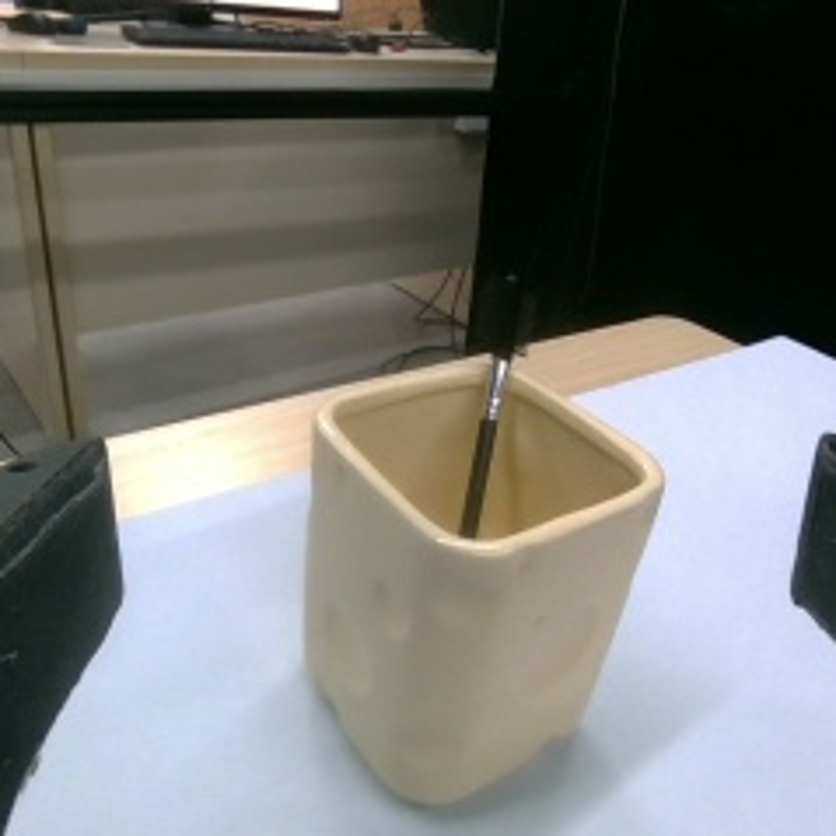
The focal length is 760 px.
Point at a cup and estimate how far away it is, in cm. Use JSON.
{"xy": [477, 592], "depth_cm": 18.1}
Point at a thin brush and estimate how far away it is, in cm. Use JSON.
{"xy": [491, 435], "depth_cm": 24.9}
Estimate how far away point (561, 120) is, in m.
1.320
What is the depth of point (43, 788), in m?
0.228
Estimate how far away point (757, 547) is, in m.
0.361
